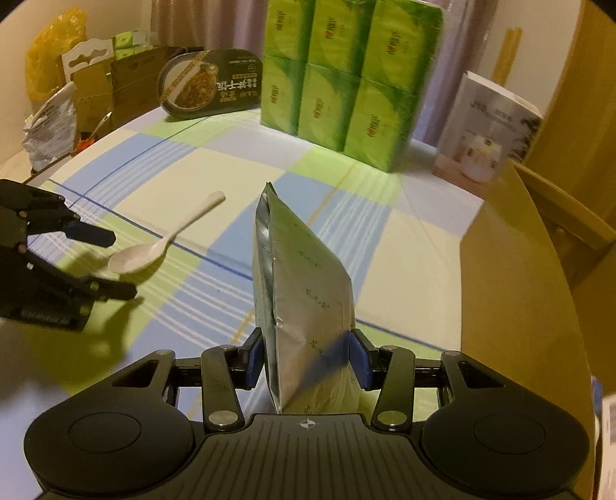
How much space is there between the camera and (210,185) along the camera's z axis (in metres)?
0.33

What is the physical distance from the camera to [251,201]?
12.42 inches

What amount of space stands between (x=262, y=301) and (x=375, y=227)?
222 millimetres

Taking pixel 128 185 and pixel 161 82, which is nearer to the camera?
pixel 128 185

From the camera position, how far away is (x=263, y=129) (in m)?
0.45

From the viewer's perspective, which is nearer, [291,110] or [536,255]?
[536,255]

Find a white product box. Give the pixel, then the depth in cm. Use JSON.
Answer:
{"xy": [481, 138], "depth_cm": 34.7}

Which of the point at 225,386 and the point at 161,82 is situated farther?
the point at 161,82

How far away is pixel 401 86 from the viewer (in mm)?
306

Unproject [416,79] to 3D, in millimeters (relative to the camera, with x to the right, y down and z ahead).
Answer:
(140, -238, 291)

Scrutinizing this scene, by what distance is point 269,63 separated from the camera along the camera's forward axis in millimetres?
368

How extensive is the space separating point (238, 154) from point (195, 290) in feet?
0.77

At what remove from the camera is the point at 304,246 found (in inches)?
5.71

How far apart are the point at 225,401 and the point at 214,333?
15.5 centimetres

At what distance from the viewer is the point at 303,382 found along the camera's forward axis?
106mm

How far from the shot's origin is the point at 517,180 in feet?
0.64

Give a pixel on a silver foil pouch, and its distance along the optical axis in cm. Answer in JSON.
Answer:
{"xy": [304, 276], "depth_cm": 13.0}

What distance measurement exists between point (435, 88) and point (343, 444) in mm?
1388

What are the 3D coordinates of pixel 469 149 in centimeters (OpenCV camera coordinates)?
(25.2, -18.1, 36.9)
